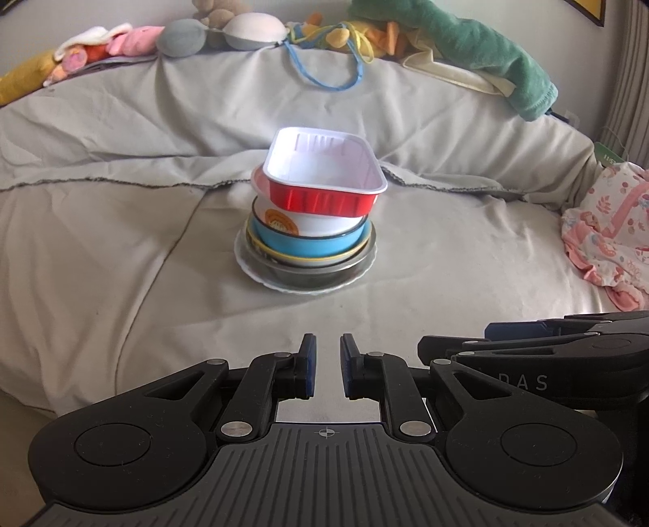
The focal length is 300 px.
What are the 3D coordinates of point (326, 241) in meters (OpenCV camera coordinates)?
(0.001, -0.027, 0.316)

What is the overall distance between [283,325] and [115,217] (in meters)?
0.391

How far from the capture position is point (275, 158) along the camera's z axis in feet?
0.969

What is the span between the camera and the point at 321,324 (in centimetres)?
34.5

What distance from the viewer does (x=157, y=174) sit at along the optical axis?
1.910 feet

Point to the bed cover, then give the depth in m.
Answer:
[122, 251], 0.401 m

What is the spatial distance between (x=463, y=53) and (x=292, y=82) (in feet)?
1.270

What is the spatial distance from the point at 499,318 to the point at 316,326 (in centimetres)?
25.7

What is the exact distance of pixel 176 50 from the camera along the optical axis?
0.479m

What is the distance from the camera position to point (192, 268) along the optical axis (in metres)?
0.402

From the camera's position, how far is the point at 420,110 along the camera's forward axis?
0.616 m

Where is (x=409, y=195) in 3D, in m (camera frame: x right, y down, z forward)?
(0.172, -0.148, 0.599)

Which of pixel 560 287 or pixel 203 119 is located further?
pixel 203 119

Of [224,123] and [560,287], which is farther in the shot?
[224,123]

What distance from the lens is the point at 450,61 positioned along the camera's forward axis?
0.533 m

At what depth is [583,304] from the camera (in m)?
0.411

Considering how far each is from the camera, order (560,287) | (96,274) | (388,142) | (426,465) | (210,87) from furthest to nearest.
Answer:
1. (388,142)
2. (210,87)
3. (560,287)
4. (96,274)
5. (426,465)

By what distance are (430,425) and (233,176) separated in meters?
0.607
